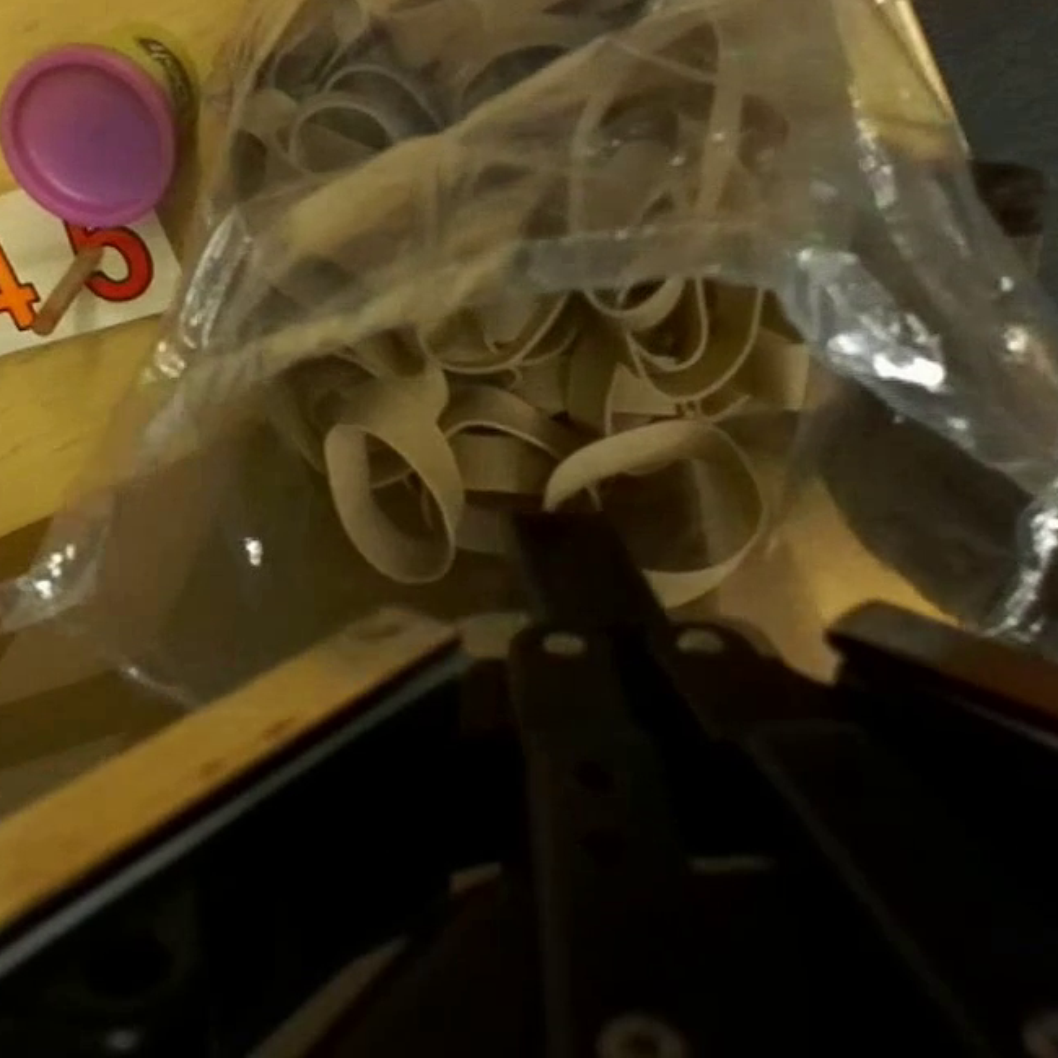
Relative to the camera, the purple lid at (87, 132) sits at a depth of 33 cm.
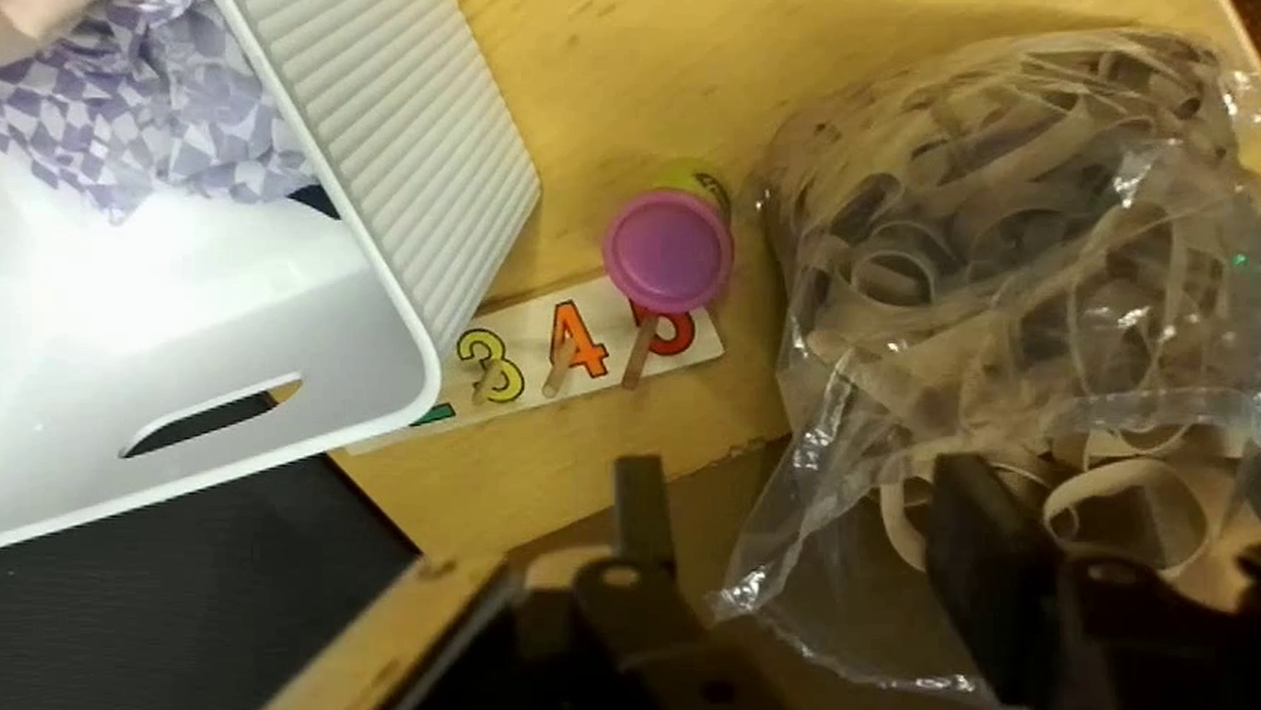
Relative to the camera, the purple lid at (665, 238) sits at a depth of 41 cm.
